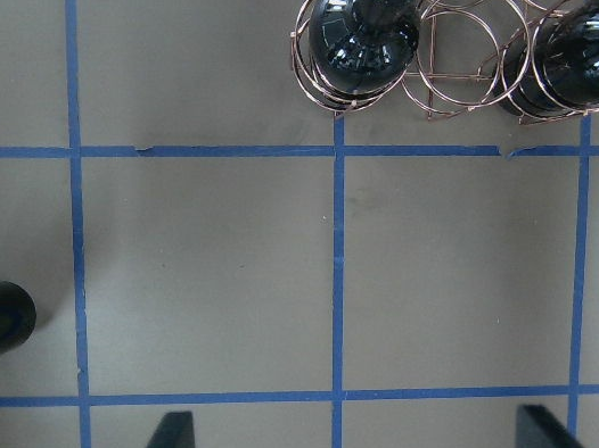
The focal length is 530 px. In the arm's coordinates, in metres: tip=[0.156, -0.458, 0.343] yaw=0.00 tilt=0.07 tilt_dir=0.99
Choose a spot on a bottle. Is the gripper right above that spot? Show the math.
Bottle: at (363, 19)
Spot straight below the gripper: (313, 272)
Gap right in the image ≈ 0.023 m
Gap up in the image ≈ 0.166 m
Image right, in the arm's axes = (cos(yaw), sin(yaw)) = (cos(0.00), sin(0.00)) = (1.000, 0.000)
Image up, in the arm's axes = (-sin(yaw), cos(yaw)) = (0.000, 1.000)
Move = gap right * image right + gap up * image up = 0.023 * (1.000, 0.000) + 0.166 * (0.000, 1.000) = (0.023, 0.166) m
Target = tip + move = (0.156, -0.458) + (0.023, 0.166) = (0.179, -0.292) m
Length of the move = sqrt(0.023^2 + 0.166^2) = 0.168 m
Lined up (within 0.02 m)? 0.168 >= 0.02, so no
